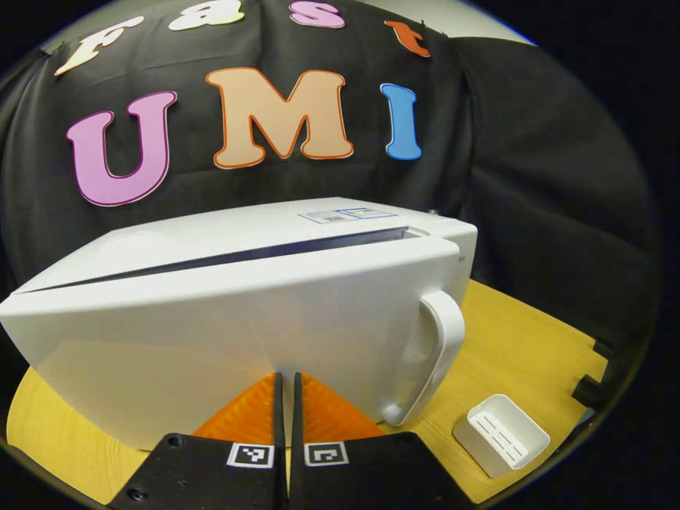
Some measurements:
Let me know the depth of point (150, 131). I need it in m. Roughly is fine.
The camera is 0.37 metres from point (150, 131).
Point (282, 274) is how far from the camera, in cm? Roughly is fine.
Estimated at 11 centimetres.
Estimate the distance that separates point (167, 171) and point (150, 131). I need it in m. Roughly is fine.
Approximately 0.13 metres.
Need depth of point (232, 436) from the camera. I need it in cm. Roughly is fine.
Point (232, 436) sits about 6 centimetres away.
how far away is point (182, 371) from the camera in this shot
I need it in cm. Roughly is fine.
I'd say 10 centimetres.
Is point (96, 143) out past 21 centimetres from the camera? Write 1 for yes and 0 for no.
1
